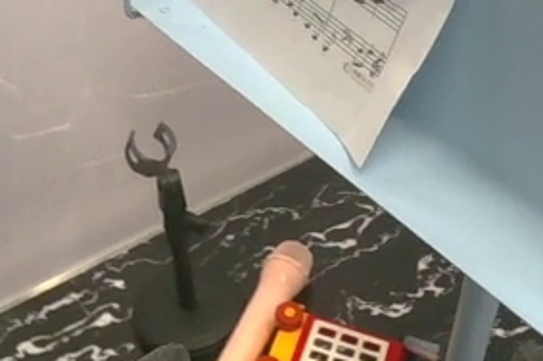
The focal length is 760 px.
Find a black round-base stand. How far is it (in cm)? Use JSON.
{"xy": [204, 327], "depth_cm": 73.9}
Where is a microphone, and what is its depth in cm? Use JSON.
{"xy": [288, 267], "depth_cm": 76.4}
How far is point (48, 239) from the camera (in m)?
0.82
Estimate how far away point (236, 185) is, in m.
0.92
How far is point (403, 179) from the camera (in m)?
0.25
